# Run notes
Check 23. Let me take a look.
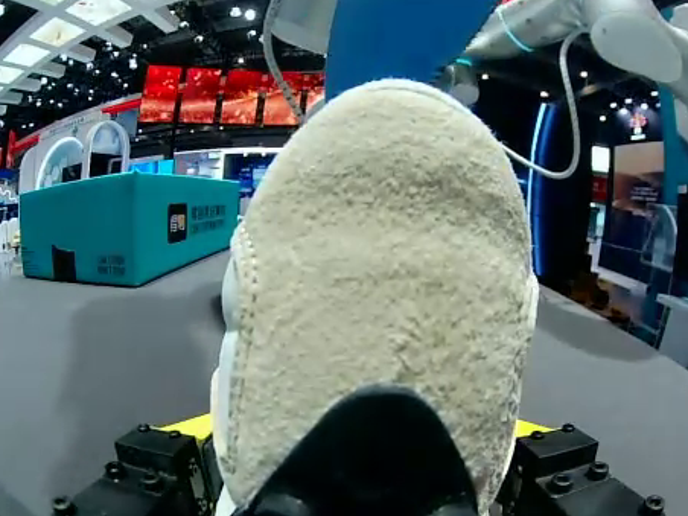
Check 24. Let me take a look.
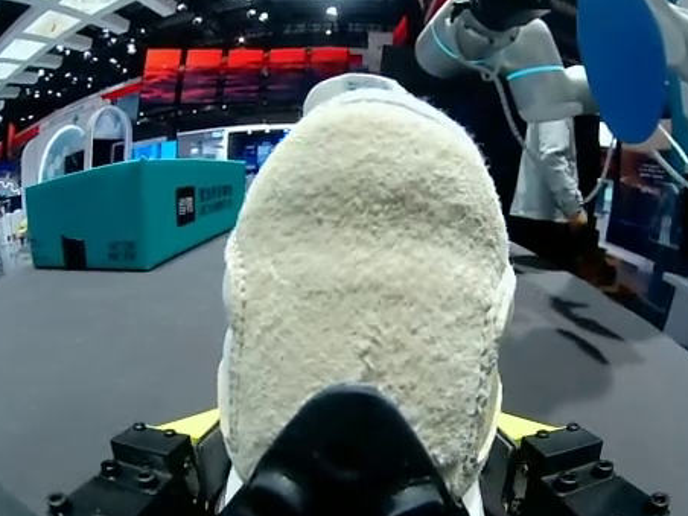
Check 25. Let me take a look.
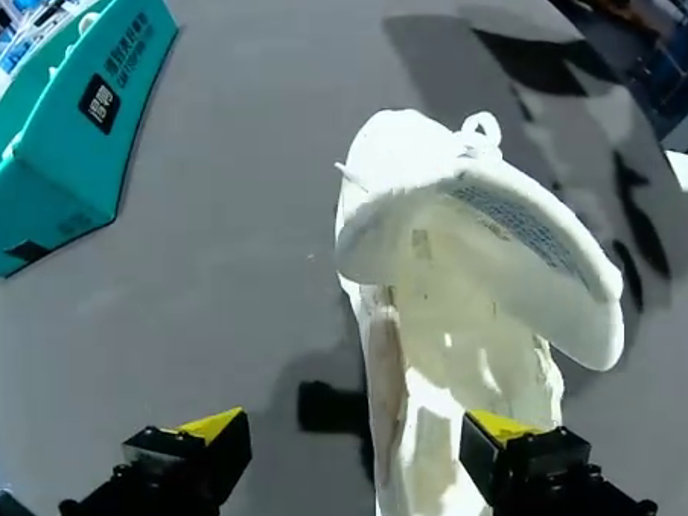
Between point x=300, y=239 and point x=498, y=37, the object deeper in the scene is point x=498, y=37.
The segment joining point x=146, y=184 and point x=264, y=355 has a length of 207 mm.
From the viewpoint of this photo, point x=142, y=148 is 288 mm away.
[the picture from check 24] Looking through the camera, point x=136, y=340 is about 197 mm away.
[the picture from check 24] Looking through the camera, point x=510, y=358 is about 191 mm away.
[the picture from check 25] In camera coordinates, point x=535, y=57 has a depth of 275 mm.
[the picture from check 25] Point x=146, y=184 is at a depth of 268 mm.
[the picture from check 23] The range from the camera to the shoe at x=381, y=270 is 66 mm.
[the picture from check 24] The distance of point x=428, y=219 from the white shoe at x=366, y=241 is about 13 mm.
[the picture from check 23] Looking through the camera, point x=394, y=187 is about 69 mm away.
